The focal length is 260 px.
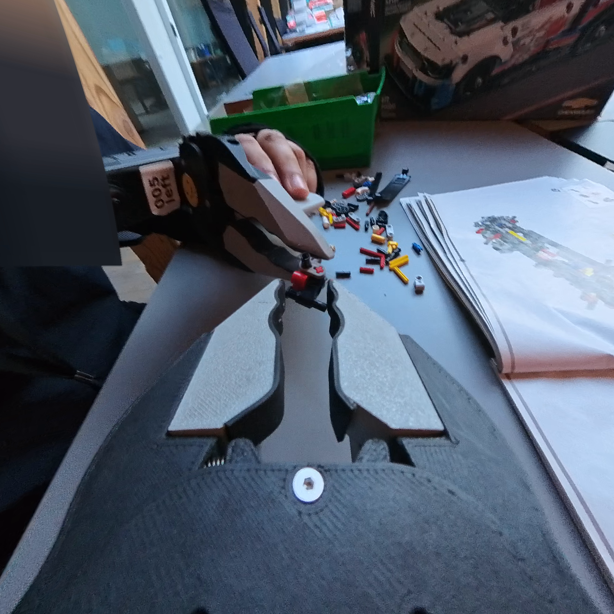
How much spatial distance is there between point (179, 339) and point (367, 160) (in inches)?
16.09

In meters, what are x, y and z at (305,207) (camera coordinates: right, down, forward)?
(-0.001, -0.066, 0.172)

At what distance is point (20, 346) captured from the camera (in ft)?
0.718

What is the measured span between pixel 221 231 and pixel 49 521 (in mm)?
230

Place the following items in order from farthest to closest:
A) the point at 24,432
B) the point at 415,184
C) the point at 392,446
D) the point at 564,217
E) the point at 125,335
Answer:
the point at 415,184
the point at 125,335
the point at 564,217
the point at 24,432
the point at 392,446

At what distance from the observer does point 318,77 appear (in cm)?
52.2

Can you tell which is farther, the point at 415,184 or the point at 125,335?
the point at 415,184

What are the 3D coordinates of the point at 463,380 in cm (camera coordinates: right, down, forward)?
(11.3, 5.3, 18.6)

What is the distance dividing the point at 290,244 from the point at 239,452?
0.377 ft

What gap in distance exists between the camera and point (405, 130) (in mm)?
538

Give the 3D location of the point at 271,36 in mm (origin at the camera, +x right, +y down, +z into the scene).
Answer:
(-341, -2553, 2443)

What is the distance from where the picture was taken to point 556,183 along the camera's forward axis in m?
0.321

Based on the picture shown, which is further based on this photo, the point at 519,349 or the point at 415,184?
the point at 415,184

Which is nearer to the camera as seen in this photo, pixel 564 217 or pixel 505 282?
pixel 505 282

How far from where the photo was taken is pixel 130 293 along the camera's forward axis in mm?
1427

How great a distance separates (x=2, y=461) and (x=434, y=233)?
443 millimetres

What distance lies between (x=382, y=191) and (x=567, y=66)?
1.206ft

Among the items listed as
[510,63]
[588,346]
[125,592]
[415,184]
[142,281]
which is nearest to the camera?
[125,592]

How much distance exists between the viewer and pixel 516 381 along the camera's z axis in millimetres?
176

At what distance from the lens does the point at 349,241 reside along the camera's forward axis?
0.318 m

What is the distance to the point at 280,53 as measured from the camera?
2.460 metres

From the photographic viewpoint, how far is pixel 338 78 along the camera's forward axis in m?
0.509

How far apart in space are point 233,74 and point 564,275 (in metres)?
6.506
